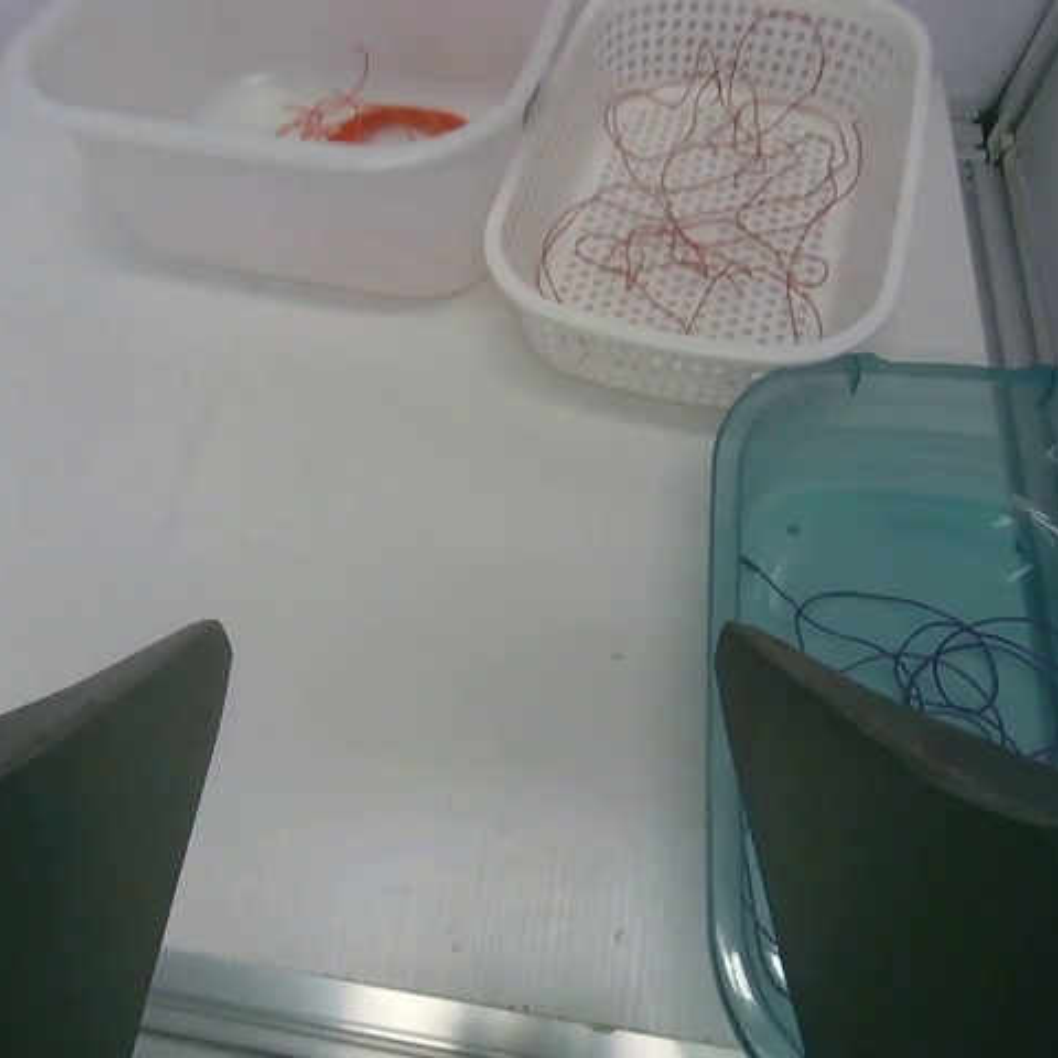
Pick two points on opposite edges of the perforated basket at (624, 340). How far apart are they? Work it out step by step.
Actual size ≈ 24.0 cm
Edges: (512, 169), (908, 216)
Size in the image = √((908 - 512)² + (216 - 169)²) = 399 px
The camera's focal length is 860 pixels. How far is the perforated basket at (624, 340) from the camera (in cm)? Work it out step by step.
Depth = focal length · actual size / size in the image = 860 · 24.0 / 399 = 51.7 cm
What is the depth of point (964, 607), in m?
0.48
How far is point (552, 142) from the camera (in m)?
0.58
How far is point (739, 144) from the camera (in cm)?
65.2
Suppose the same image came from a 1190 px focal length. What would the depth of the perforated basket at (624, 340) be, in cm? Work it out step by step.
Depth = focal length · actual size / size in the image = 1190 · 24.0 / 399 = 71.6 cm
